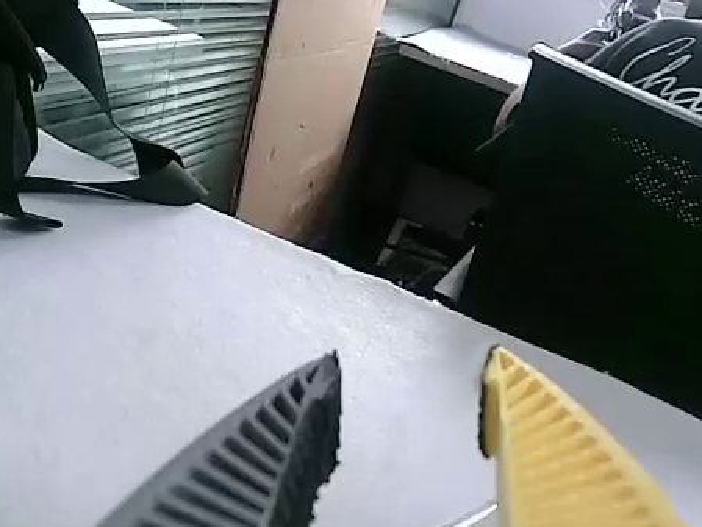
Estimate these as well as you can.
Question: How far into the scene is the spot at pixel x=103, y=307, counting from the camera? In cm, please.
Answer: 32.5 centimeters

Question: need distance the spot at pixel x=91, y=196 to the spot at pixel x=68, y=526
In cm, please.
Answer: 19.0 centimeters

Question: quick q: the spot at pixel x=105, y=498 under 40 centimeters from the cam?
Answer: yep

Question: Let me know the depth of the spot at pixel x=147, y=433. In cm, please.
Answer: 28.2 centimeters

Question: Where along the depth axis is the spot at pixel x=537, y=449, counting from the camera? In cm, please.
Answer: 10.4 centimeters

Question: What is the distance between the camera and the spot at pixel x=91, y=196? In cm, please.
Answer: 38.4 centimeters

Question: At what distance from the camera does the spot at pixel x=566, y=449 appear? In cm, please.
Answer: 10.2 centimeters

